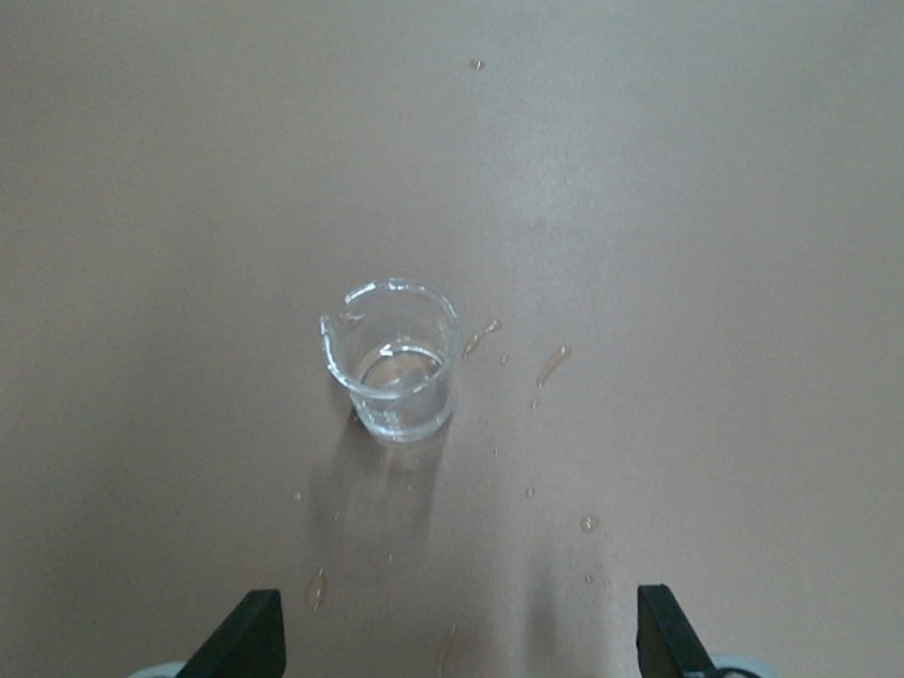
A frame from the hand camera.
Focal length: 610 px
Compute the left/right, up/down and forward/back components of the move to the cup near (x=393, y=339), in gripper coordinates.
3.9 cm left / 6.3 cm up / 13.0 cm forward

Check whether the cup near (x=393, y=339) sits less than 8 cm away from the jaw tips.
No

